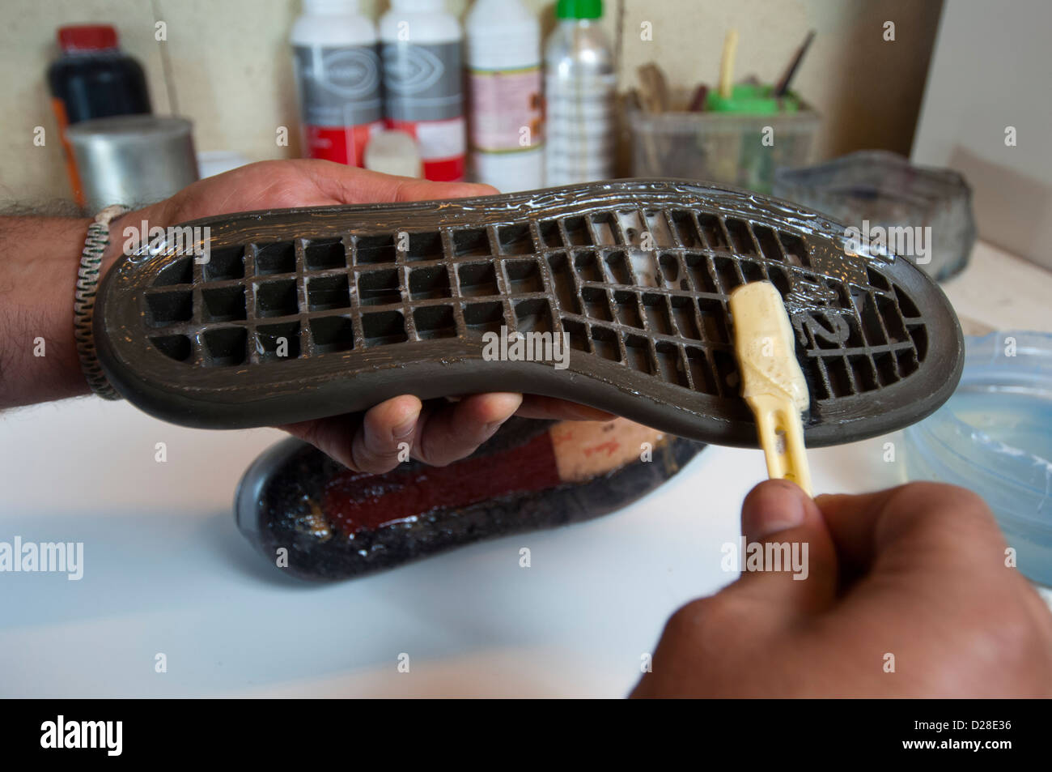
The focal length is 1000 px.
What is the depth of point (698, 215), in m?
0.373
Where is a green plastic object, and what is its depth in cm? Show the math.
Position in the image: (752, 100)
Endpoints: (708, 99), (799, 102)
Size in pixels = √((799 − 708)² + (102 − 99)²) = 91 px
True size ≈ 5.8 cm
Distance = focal length × true size / size in pixels = 1000 × 5.8 / 91 = 63.7 cm
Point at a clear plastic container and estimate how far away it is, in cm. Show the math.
Position in the image: (721, 144)
Endpoints: (632, 144), (813, 144)
Size in pixels = 813 − 632 = 181 px
True size ≈ 11.5 cm
Distance = focal length × true size / size in pixels = 1000 × 11.5 / 181 = 63.5 cm
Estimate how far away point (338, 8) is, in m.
0.575
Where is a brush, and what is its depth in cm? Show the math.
Position in the image: (771, 378)
Endpoints: (752, 283), (807, 494)
Size in pixels = √((807 − 752)² + (494 − 283)²) = 218 px
True size ≈ 7.1 cm
Distance = focal length × true size / size in pixels = 1000 × 7.1 / 218 = 32.6 cm
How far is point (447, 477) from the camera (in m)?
0.422
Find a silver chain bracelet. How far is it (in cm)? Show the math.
Position in the image: (87, 299)
Endpoints: (91, 390), (95, 215)
Size in pixels = √((95 − 91)² + (390 − 215)²) = 175 px
True size ≈ 6.7 cm
Distance = focal length × true size / size in pixels = 1000 × 6.7 / 175 = 38.3 cm
